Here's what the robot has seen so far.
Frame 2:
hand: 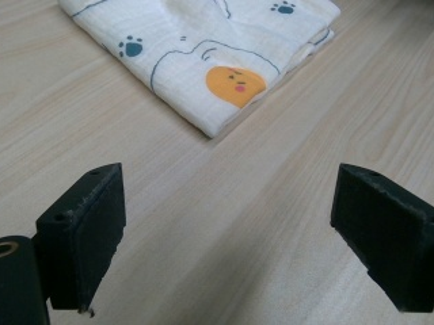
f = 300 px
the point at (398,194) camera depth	8 centimeters
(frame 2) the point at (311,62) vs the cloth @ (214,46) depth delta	3 centimeters
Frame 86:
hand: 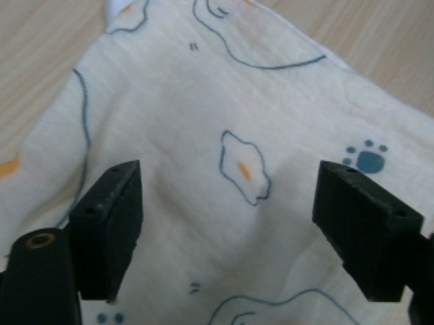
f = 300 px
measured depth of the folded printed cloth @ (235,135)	13 centimeters
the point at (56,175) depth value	12 centimeters
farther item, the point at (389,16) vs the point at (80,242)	the point at (389,16)
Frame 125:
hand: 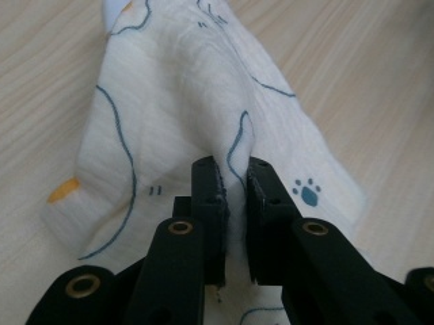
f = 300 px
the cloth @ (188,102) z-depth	11 centimeters
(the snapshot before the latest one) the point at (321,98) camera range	14 centimeters
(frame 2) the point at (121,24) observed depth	18 centimeters
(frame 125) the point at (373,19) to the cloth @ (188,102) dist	19 centimeters
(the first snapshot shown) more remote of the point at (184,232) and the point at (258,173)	the point at (258,173)
